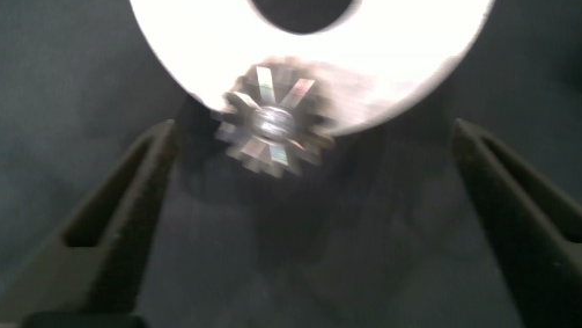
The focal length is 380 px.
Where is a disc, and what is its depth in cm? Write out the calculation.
Position in the image: (412, 44)
Edge pixels: (145, 37), (476, 37)
Apparent size = 476 − 145 = 331 px
Physical size ≈ 13.0 cm
Depth = focal length × physical size ÷ apparent size = 380 × 13.0 ÷ 331 = 14.9 cm
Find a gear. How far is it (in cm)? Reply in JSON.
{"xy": [274, 123], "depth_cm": 12.6}
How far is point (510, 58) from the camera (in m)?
0.15
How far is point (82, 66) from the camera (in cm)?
17.0
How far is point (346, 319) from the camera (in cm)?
21.6
